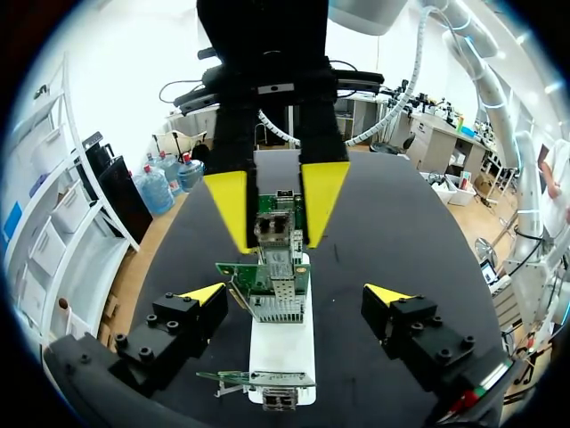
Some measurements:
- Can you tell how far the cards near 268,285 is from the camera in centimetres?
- about 14.0 centimeters
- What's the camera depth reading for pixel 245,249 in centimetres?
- about 9.4 centimeters
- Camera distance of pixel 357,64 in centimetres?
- about 193.2 centimeters
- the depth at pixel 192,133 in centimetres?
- about 264.2 centimeters
